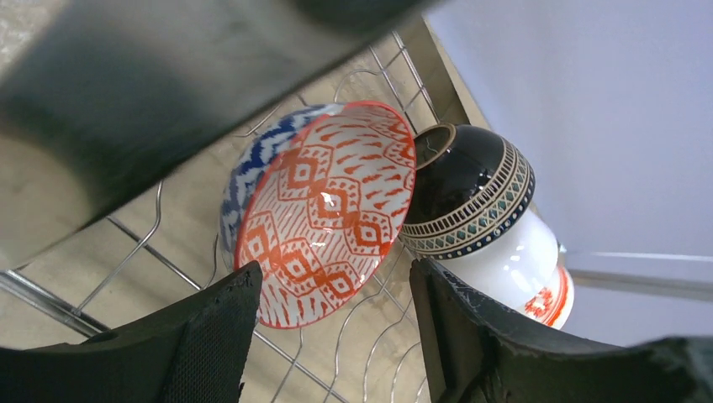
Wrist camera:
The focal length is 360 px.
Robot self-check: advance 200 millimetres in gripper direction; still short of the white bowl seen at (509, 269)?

no

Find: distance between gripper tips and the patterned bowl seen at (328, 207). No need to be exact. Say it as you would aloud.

sixty-eight millimetres

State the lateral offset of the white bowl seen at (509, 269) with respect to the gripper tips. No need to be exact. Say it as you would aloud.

right one hundred nineteen millimetres

